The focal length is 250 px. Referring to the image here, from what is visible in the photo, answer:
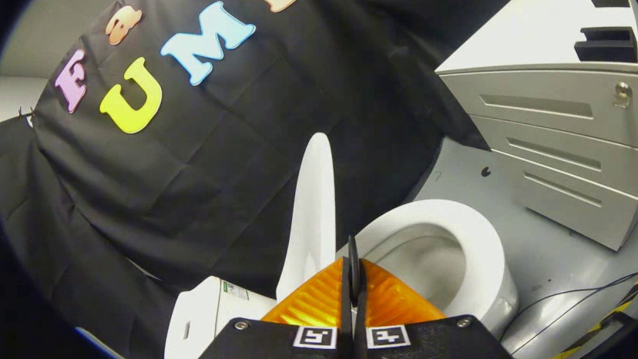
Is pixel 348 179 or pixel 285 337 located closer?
pixel 285 337

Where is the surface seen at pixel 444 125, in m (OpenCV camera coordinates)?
(0.615, -0.295, 1.103)

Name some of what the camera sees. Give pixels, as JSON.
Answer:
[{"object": "tank", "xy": [199, 320]}]

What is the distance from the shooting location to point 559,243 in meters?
0.407

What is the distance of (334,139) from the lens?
99.6cm

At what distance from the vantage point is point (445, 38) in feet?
2.536

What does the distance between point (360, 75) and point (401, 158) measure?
1.520 ft

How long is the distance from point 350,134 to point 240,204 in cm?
54.6

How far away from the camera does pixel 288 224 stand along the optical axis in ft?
3.350

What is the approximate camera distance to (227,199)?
949 millimetres

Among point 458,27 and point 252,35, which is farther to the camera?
point 252,35

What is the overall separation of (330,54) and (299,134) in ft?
1.345

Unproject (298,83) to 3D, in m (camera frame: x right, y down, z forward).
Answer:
(-0.090, -0.424, 0.919)

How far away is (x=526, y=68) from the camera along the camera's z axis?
0.192m

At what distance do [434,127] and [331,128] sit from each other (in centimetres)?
53.2

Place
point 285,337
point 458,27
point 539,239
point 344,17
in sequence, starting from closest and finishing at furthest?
point 285,337 → point 539,239 → point 458,27 → point 344,17

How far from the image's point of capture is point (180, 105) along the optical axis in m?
0.849

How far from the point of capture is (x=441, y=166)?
3.364 feet
